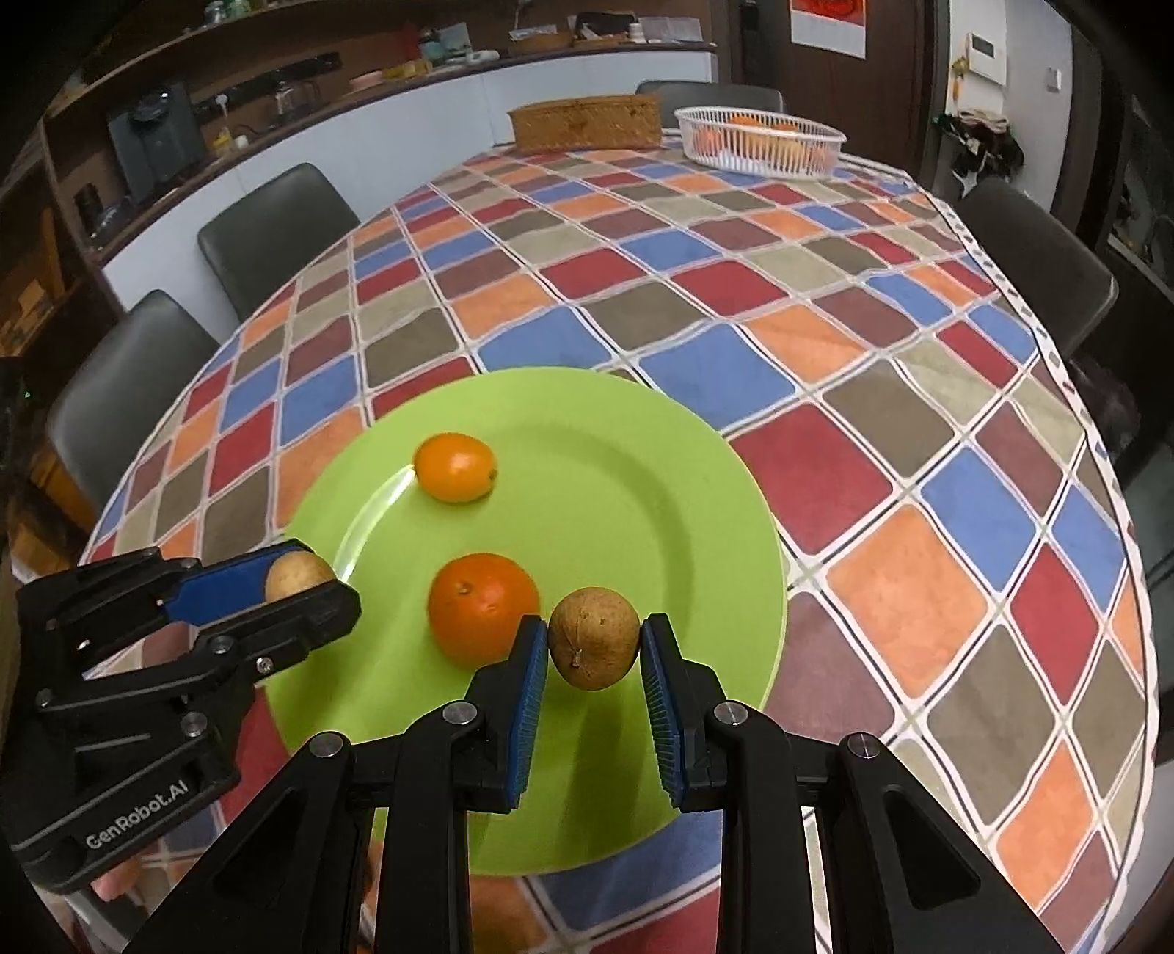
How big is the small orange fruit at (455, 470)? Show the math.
True size ≈ 3.1 cm
Opposite edges: (455, 432), (455, 504)
Apparent size = 504 - 432 = 72 px
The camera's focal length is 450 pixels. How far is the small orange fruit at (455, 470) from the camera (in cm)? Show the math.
Depth = focal length * true size / apparent size = 450 * 3.1 / 72 = 19.4 cm
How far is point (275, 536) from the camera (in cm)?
20.9
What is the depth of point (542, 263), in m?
0.335
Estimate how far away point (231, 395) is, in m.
0.309
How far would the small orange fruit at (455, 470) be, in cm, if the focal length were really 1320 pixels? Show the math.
Depth = focal length * true size / apparent size = 1320 * 3.1 / 72 = 56.8 cm
